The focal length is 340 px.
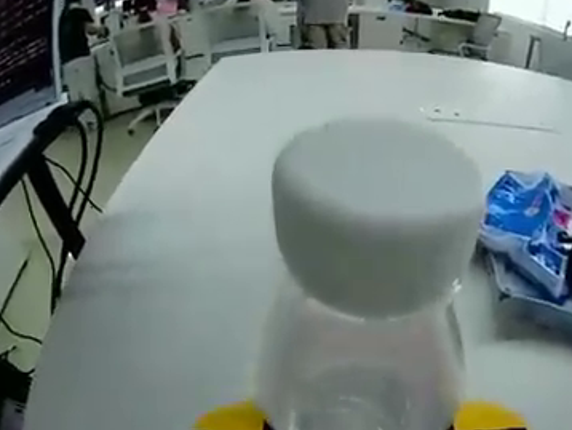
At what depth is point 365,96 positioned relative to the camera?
577 millimetres

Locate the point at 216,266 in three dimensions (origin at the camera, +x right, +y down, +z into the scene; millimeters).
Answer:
(-60, 42, 284)

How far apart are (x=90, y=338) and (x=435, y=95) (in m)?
0.664

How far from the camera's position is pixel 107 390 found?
0.659ft

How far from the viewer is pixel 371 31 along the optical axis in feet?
9.406

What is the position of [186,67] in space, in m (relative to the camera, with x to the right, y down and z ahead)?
(-0.902, -1.255, 2.629)

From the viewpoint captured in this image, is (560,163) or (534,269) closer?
(534,269)

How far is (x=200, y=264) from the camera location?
11.34 inches

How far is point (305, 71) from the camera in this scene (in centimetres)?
74.0

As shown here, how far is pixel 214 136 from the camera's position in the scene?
489mm

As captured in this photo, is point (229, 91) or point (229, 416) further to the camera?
point (229, 91)

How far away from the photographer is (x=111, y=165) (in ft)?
7.427

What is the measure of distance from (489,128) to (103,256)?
570mm

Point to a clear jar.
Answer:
(360, 371)

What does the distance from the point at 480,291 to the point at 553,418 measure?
11.8cm

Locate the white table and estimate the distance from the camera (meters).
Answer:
(301, 115), 0.518 meters

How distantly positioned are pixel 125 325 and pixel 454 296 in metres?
0.264

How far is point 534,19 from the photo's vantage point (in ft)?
8.738

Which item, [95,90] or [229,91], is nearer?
[229,91]

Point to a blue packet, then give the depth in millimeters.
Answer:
(524, 221), 246 millimeters

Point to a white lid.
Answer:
(376,211)
